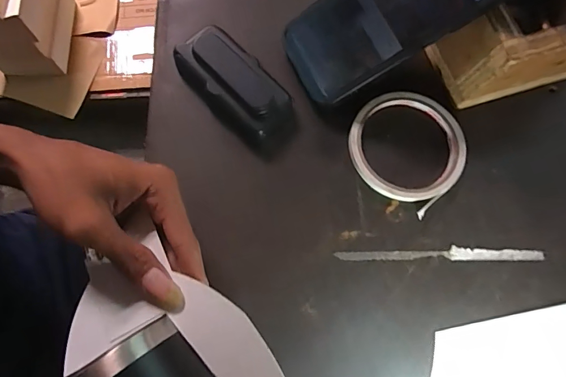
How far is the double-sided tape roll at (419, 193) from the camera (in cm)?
33.6
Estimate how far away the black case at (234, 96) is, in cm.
34.0
